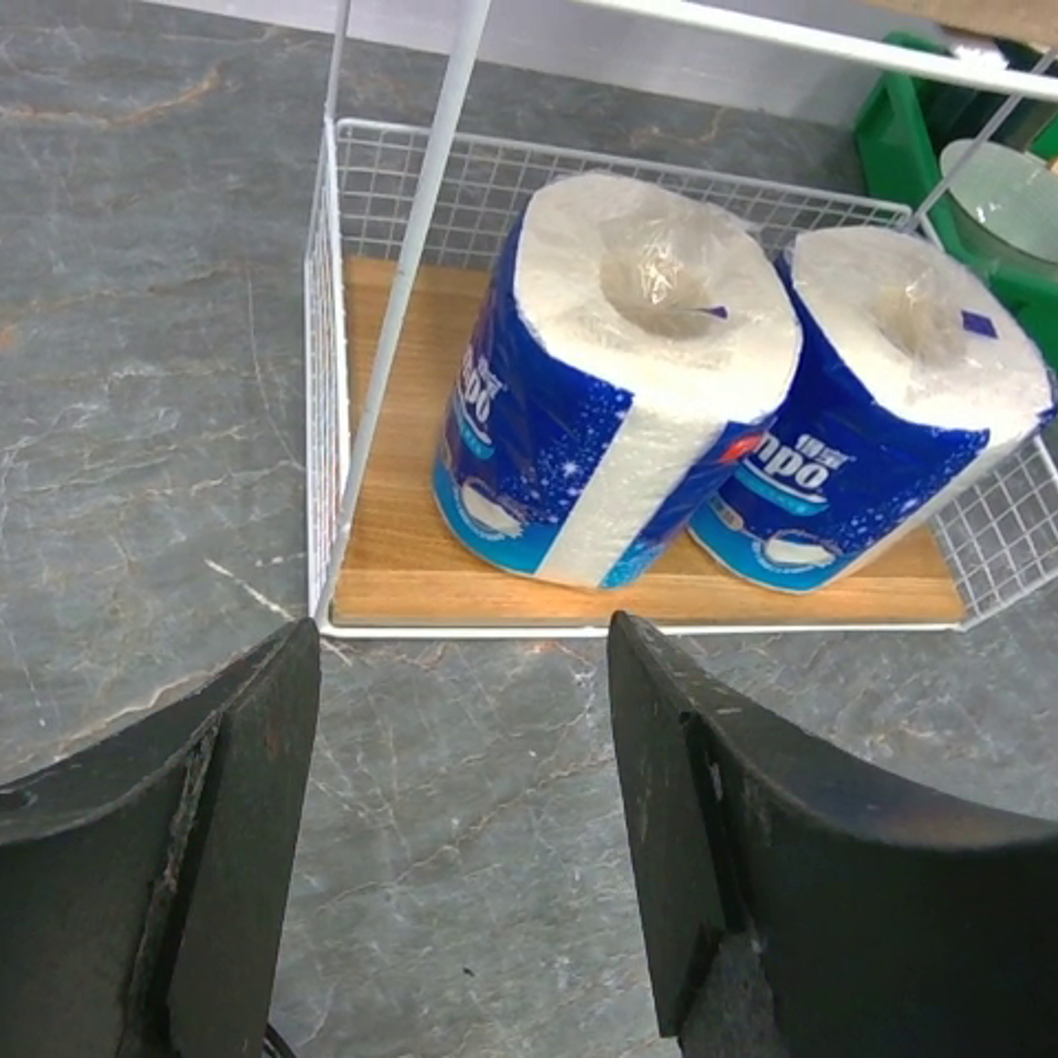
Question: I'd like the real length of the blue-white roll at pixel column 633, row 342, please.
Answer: 14.4 cm

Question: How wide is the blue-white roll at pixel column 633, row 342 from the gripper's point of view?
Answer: 9.7 cm

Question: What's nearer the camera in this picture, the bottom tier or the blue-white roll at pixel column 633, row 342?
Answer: The blue-white roll

